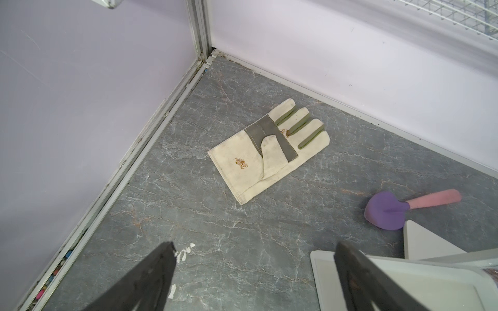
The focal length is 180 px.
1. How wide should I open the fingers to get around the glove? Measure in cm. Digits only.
13
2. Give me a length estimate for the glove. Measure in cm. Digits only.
25
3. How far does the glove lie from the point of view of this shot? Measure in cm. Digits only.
39
